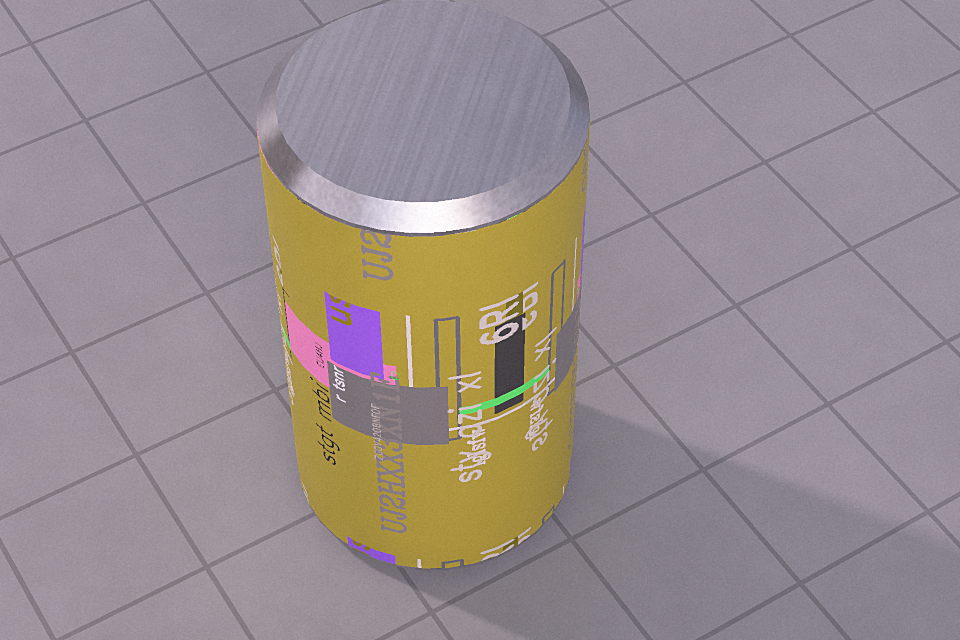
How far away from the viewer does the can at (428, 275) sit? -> 14.9in
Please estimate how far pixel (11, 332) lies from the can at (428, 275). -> 6.7in
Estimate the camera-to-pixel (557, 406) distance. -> 17.1in
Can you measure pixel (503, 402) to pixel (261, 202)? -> 5.8in
